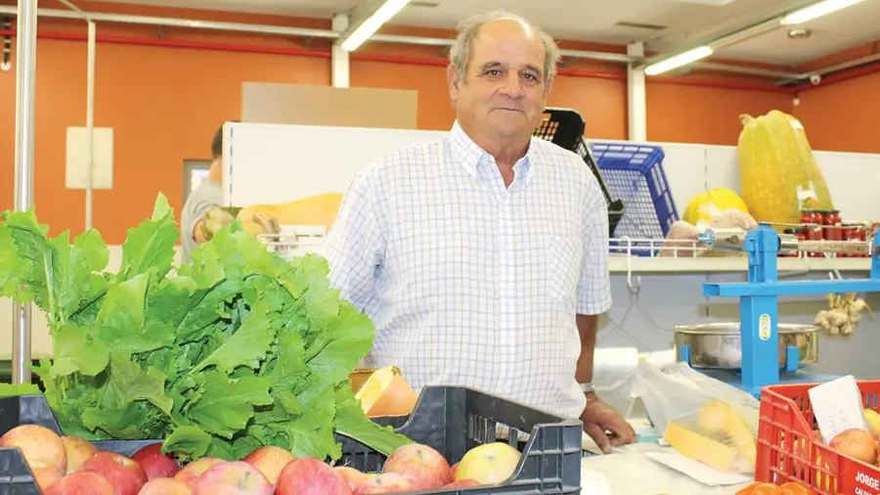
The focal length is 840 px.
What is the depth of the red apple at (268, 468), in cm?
76.0
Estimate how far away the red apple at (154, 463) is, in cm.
77.6
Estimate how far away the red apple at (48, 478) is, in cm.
66.0
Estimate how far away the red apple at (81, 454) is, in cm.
75.0
